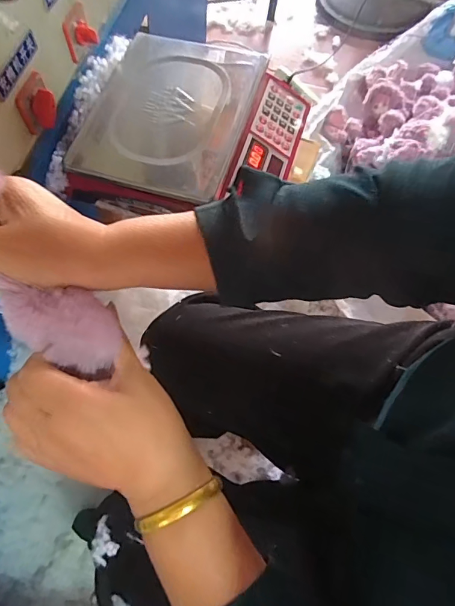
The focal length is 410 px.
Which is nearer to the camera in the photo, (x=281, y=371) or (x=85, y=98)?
(x=281, y=371)

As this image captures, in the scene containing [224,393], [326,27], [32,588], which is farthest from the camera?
[326,27]

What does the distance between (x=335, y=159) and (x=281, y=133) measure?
564 millimetres

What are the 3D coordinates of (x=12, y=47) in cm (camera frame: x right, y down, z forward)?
(-25.5, -30.3, 46.5)

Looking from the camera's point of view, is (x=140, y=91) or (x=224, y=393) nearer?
(x=224, y=393)

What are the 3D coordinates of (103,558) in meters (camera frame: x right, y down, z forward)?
(-0.121, 0.249, 0.398)

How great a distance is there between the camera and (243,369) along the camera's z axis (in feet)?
1.498

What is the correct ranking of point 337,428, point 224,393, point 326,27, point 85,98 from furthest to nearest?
point 326,27
point 85,98
point 224,393
point 337,428

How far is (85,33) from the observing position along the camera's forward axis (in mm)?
590

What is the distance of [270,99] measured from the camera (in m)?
0.670

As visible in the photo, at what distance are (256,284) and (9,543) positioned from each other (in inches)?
23.14

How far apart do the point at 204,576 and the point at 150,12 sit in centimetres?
160.2

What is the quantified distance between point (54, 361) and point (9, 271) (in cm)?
6.4

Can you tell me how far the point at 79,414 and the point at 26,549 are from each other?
55.0 centimetres

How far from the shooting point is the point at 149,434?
0.254m

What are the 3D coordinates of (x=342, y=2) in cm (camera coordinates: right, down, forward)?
(40.9, -108.8, 153.0)

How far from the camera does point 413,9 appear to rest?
150.1 cm

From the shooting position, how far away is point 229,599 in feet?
0.814

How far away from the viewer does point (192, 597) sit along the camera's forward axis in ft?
0.815

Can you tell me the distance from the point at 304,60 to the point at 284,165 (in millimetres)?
1013

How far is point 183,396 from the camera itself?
0.484 meters

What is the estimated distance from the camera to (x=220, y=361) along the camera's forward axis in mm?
462
